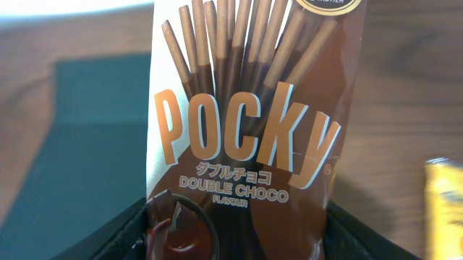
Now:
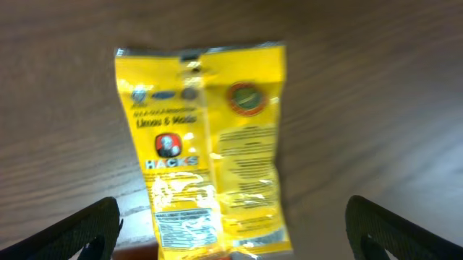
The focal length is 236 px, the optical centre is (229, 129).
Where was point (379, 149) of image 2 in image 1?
out of view
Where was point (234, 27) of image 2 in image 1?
out of view
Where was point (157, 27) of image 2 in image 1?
[454, 145]
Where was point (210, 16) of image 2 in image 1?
out of view
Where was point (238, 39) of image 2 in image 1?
out of view
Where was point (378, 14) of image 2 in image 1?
out of view
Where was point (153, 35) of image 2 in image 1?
[449, 150]
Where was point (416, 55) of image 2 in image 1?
out of view
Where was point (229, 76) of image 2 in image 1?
out of view
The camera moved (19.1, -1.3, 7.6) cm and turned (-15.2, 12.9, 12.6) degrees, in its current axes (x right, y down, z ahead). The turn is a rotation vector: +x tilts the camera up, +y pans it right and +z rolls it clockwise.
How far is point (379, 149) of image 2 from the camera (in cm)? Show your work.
Match in image 1: out of view, so can't triangulate
Depth ≈ 19.7 cm
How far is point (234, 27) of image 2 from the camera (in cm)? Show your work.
Match in image 1: out of view, so can't triangulate
Depth ≈ 16.4 cm
